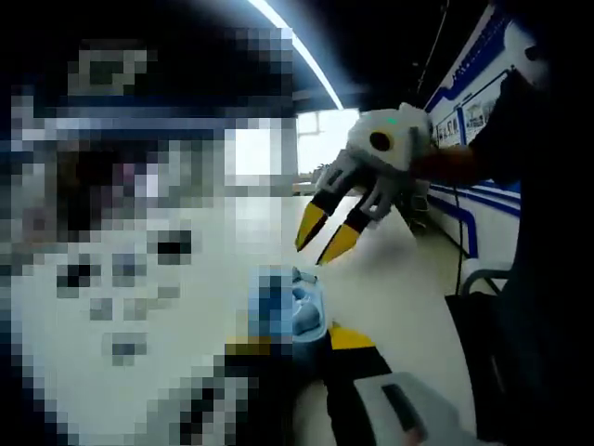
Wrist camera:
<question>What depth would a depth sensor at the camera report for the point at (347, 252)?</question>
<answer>257 mm</answer>
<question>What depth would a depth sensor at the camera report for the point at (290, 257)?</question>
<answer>248 mm</answer>
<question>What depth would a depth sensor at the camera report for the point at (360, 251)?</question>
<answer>257 mm</answer>
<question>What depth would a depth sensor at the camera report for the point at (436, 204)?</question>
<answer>2640 mm</answer>
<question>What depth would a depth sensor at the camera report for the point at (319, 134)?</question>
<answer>4065 mm</answer>
